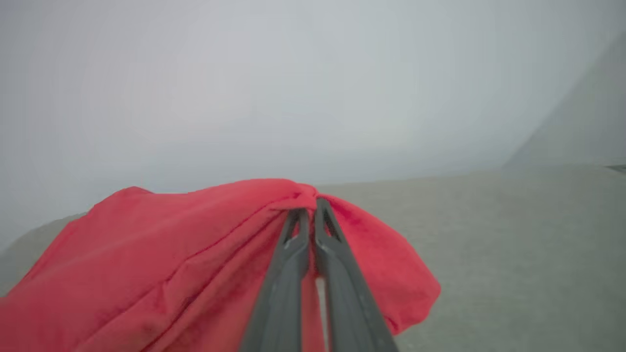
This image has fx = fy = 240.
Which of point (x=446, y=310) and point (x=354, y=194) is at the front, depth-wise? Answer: Point (x=446, y=310)
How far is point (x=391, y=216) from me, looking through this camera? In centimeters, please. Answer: 34.7 centimeters
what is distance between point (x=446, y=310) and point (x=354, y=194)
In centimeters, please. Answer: 19.0 centimeters
